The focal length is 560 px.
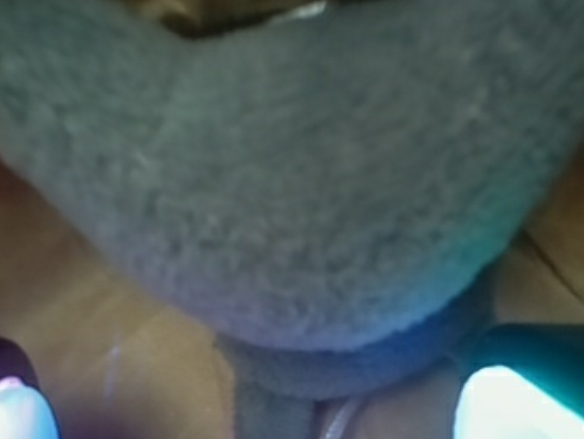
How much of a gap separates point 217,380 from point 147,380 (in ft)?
0.033

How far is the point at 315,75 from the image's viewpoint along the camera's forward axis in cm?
5.1

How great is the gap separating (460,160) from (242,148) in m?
0.019

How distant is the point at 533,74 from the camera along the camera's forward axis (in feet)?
0.160

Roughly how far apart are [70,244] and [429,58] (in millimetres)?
66

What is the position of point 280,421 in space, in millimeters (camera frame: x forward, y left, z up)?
(71, 1, -25)

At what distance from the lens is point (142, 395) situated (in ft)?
0.257

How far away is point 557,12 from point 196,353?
0.061 m

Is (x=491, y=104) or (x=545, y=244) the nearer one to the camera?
(x=491, y=104)

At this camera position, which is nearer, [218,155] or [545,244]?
[218,155]

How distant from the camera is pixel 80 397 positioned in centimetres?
7.6

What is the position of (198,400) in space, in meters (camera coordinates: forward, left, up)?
(0.081, 0.013, -0.026)

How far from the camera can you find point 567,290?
0.311 ft

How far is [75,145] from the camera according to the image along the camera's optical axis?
0.165 feet

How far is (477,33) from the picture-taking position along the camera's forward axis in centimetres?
4.9

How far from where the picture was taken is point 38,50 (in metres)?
0.050

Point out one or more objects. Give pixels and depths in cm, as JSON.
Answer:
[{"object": "gray animal", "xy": [305, 174], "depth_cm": 5.0}]
